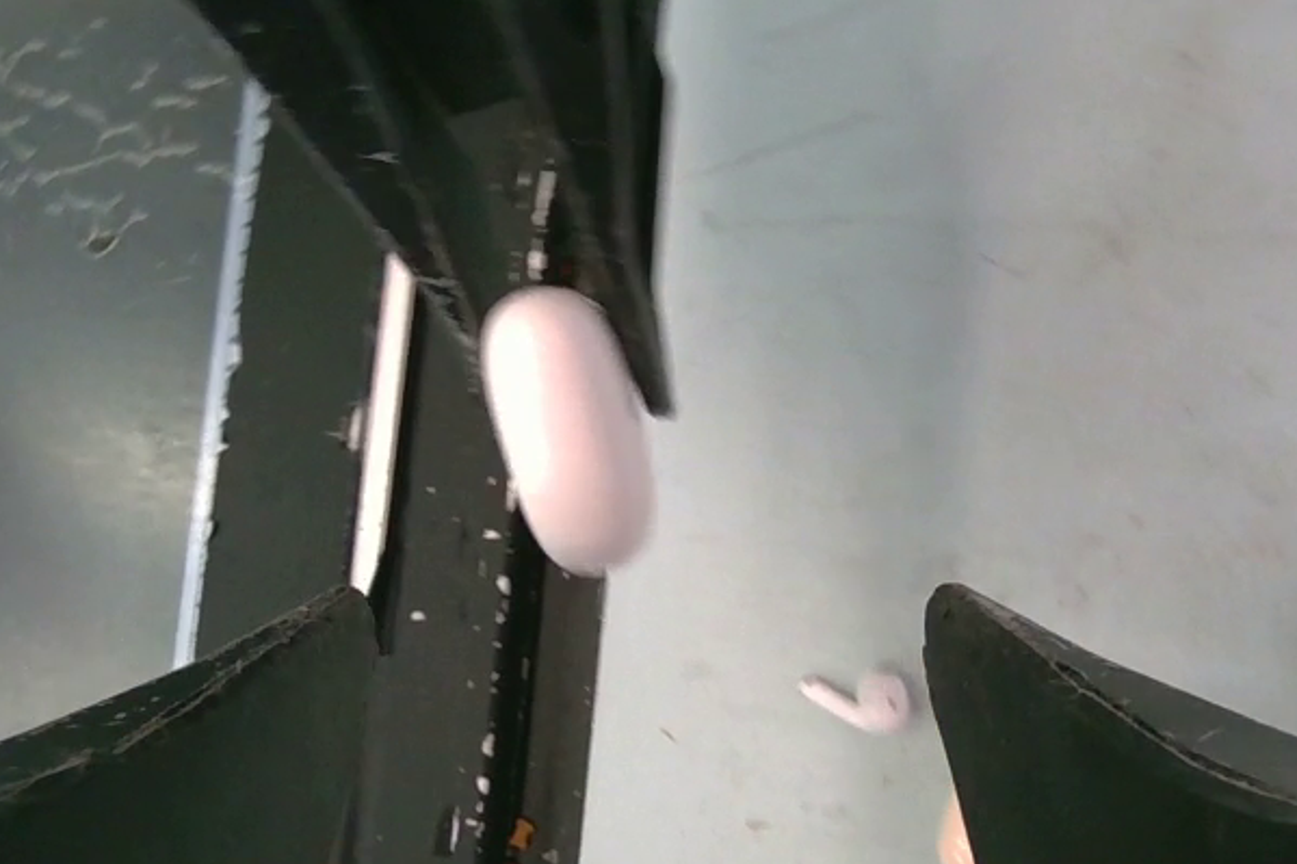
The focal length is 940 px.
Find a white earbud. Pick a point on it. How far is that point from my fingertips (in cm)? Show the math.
Where the fingertips would meet: pixel (644, 607), depth ≈ 14.9 cm
White earbud: pixel (873, 711), depth ≈ 28.2 cm
Forward = object depth − fingertip depth = 28.2 − 14.9 = 13.3 cm
Right of the fingertips ≈ 6.9 cm
Down from the fingertips ≈ 4.8 cm
Straight-line distance = √(forward² + right² + down²) = √(13.3² + 6.9² + 4.8²) = 15.7 cm
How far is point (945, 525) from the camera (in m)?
0.283
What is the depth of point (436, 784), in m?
0.313
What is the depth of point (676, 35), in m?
0.319
